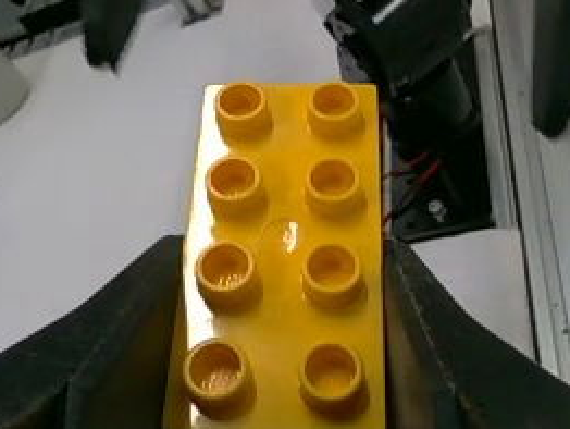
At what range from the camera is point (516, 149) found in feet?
1.935

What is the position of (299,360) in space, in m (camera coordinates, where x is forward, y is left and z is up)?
(0.123, -0.002, -0.021)

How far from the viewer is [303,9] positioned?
2.630ft

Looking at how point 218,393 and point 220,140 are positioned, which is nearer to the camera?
point 218,393

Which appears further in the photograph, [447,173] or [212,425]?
[447,173]

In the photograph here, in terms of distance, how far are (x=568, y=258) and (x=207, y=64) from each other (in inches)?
16.73

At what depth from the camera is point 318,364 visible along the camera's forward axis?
122mm

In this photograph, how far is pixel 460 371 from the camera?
0.087 m

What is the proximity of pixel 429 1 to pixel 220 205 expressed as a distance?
41.0 centimetres

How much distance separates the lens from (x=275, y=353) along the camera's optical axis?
12.4 centimetres

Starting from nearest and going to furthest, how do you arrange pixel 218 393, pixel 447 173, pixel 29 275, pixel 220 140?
pixel 218 393
pixel 220 140
pixel 447 173
pixel 29 275

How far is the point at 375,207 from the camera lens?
0.451 feet

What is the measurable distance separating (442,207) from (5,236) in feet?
1.393

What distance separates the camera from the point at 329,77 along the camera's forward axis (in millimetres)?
719

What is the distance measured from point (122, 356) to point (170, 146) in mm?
675

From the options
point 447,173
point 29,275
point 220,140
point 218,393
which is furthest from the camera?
point 29,275

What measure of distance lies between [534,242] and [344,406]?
445 mm

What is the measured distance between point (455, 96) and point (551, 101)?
0.437m

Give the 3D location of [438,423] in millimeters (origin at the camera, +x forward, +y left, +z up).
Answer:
(74, -13, -18)

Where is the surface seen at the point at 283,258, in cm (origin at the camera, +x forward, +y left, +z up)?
(13.3, 0.0, -0.7)

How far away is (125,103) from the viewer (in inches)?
33.16

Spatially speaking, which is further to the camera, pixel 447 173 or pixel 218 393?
pixel 447 173

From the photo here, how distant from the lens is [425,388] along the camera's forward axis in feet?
0.275
